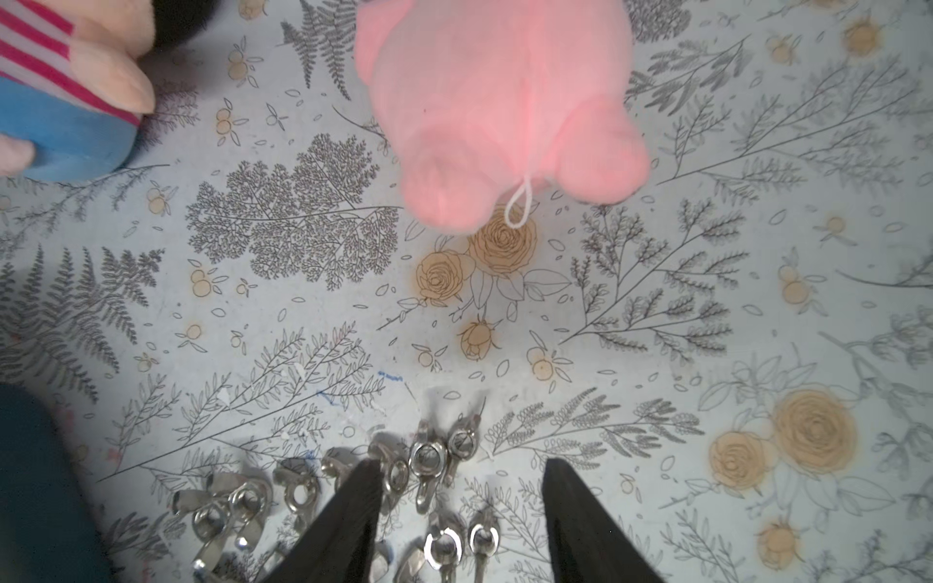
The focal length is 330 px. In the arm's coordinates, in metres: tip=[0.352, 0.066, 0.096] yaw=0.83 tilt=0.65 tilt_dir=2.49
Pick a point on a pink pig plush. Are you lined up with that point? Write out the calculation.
Pink pig plush: at (497, 81)
Spot straight below the gripper: (472, 423)
Gap right in the image ≈ 0.010 m
Gap up in the image ≈ 0.115 m
Image right, in the arm's axes = (cos(yaw), sin(yaw)) = (cos(0.83), sin(0.83)) = (0.675, 0.738)
Image up, in the arm's axes = (-sin(yaw), cos(yaw)) = (-0.738, 0.675)
Move = gap right · image right + gap up · image up = 0.010 · (0.675, 0.738) + 0.115 · (-0.738, 0.675) = (-0.078, 0.085) m
Target = tip + move = (0.352, 0.066) + (-0.078, 0.085) = (0.274, 0.151) m
Distance to move = √((-0.078)² + 0.085²) = 0.115 m
Lined up (within 0.02 m)? 0.115 ≥ 0.02, so no
